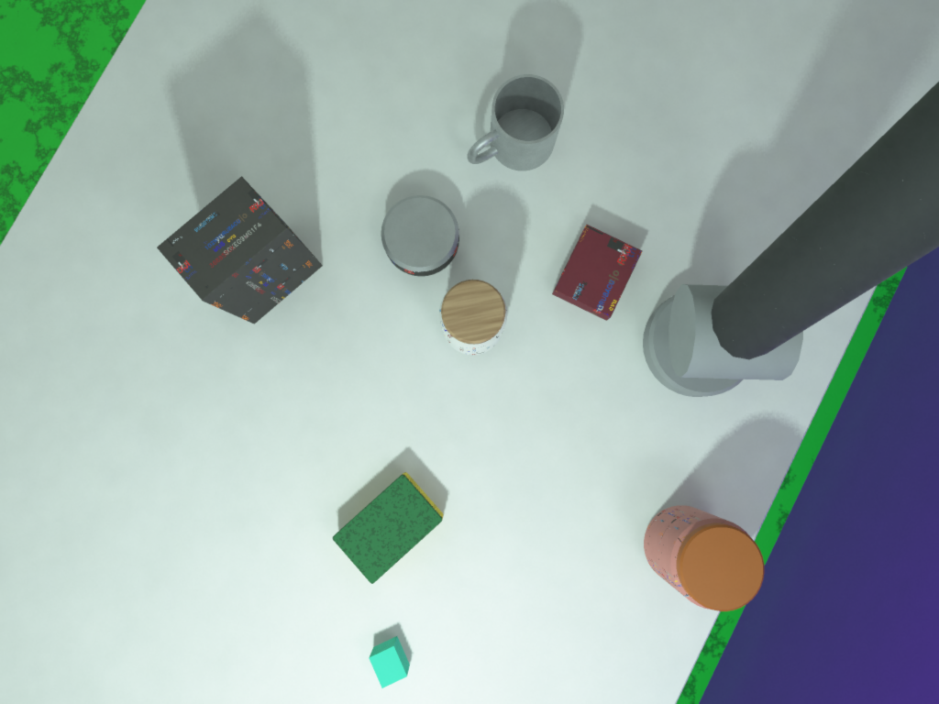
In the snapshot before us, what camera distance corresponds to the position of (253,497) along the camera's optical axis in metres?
0.806

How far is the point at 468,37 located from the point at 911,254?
0.589 metres

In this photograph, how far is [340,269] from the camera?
83.0cm

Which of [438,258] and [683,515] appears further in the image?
[438,258]

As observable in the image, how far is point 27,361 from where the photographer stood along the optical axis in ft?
2.689

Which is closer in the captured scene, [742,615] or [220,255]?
[220,255]

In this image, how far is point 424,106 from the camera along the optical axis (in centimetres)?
84.7

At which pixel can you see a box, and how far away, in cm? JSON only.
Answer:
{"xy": [239, 254], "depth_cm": 66.5}

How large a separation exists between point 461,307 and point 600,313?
174 millimetres

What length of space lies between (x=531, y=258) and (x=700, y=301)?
0.222 metres

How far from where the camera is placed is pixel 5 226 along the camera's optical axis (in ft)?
5.283

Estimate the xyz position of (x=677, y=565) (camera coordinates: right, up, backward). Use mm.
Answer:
(192, -197, -680)

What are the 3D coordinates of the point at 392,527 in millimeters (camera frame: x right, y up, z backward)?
(-80, -182, -765)

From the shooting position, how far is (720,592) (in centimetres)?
66.8

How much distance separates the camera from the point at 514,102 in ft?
2.696

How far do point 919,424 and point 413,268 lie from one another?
985mm

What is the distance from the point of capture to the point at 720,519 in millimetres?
694

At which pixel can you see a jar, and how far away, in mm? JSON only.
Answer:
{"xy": [704, 557], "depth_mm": 671}

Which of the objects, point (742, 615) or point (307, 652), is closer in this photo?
point (307, 652)
